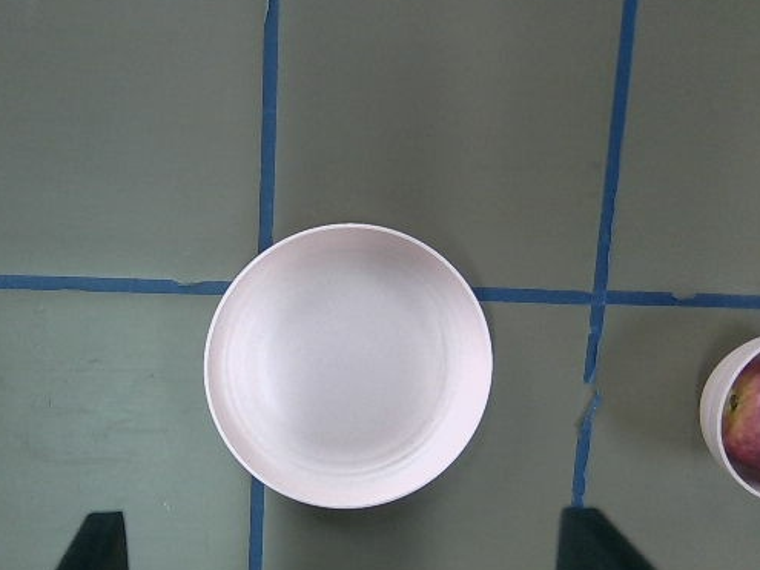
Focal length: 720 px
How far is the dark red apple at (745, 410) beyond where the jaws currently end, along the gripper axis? 0.329 m
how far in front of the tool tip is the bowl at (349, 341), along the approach 0.353 m
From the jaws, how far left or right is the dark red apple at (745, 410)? right by 0.293 m
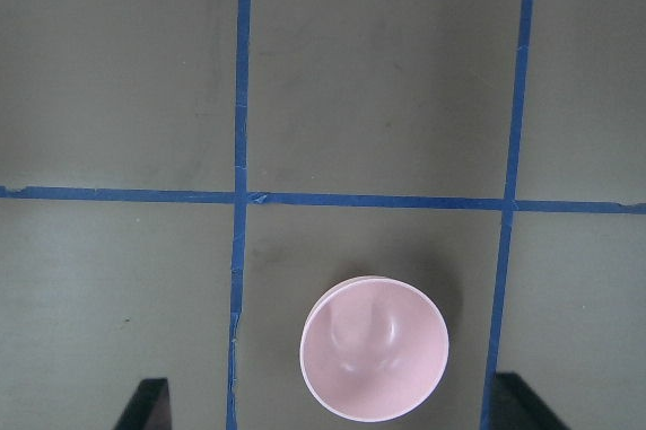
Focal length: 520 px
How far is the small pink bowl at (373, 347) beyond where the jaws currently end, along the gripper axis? 0.297 m
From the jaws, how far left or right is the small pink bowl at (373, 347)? right by 0.062 m
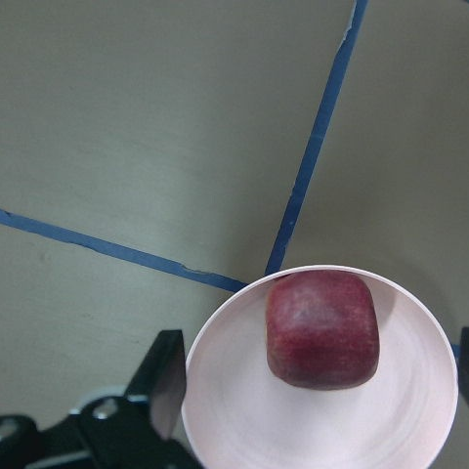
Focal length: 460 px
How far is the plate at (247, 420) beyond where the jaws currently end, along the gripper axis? 0.165 m
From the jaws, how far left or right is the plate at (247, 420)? left by 0.046 m
